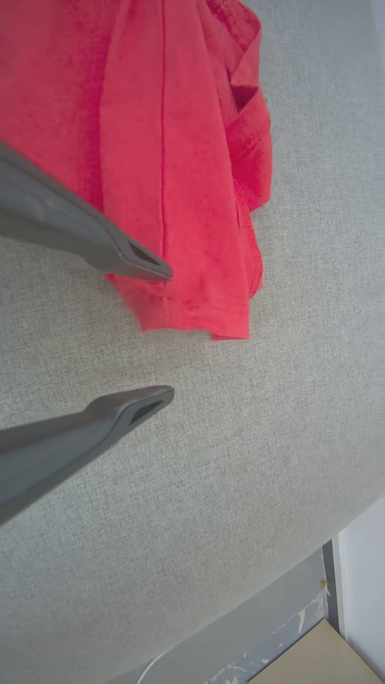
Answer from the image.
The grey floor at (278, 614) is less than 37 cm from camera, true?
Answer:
no
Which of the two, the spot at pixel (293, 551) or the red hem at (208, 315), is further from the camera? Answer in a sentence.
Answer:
For the spot at pixel (293, 551) versus the red hem at (208, 315), the deeper object is the spot at pixel (293, 551).
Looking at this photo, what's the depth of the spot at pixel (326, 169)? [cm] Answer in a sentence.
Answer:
The camera depth at the spot at pixel (326, 169) is 20.2 cm.
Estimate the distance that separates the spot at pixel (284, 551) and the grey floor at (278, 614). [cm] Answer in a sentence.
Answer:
Measured point to point, the spot at pixel (284, 551) and the grey floor at (278, 614) are 76.1 cm apart.
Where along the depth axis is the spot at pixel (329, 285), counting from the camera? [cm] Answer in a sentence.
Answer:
The distance from the camera to the spot at pixel (329, 285) comes out to 21.1 cm.
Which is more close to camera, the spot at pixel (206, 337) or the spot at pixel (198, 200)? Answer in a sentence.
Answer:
Looking at the spot at pixel (206, 337) and the spot at pixel (198, 200), what sits nearer the lens is the spot at pixel (198, 200).
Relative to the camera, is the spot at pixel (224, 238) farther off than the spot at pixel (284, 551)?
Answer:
no
